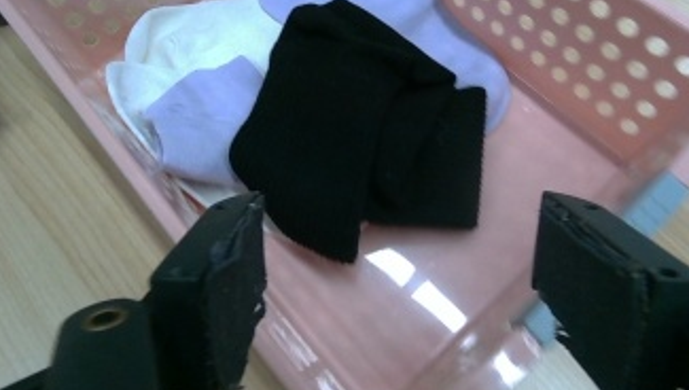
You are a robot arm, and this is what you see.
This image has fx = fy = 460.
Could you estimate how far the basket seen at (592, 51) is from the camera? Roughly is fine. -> 22 cm
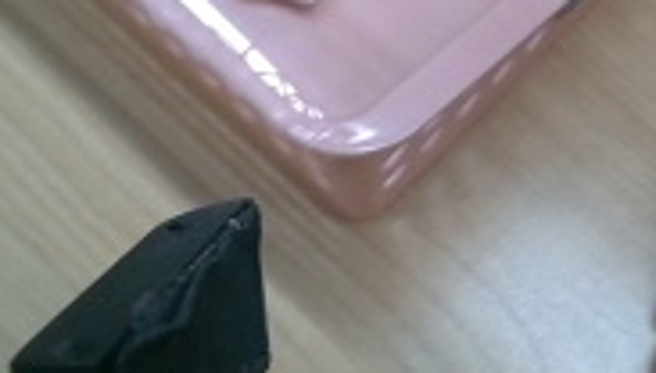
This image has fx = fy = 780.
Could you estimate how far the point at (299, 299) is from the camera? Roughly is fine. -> 23 cm
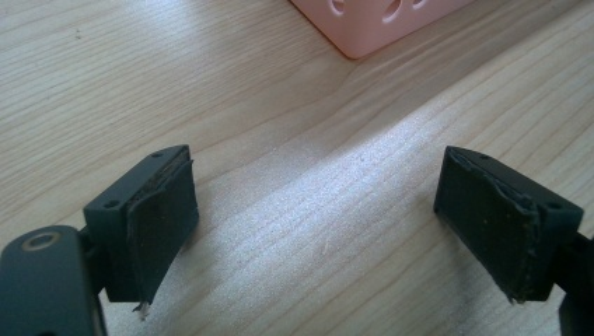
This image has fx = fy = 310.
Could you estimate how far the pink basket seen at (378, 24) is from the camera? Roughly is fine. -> 13 cm
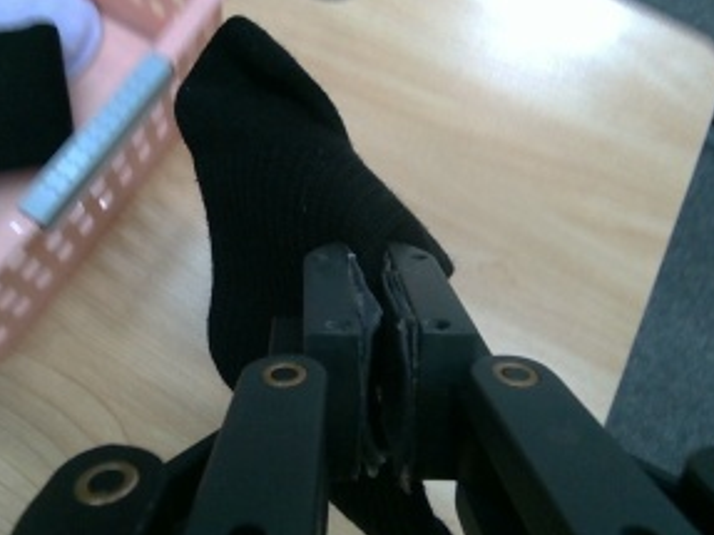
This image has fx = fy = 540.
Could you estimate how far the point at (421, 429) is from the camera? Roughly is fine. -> 8 cm
